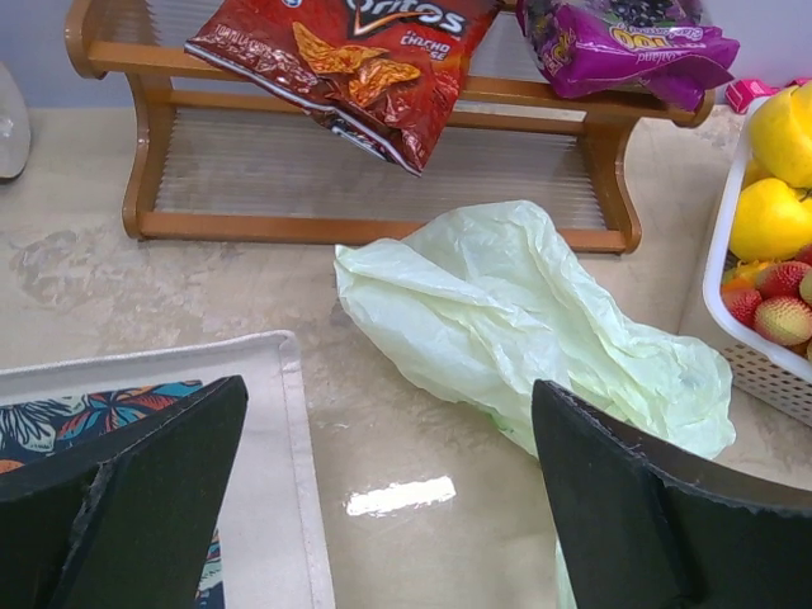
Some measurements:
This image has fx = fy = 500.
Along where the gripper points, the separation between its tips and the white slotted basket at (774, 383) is 0.15 meters.
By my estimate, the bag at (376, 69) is 0.33 meters from the camera.
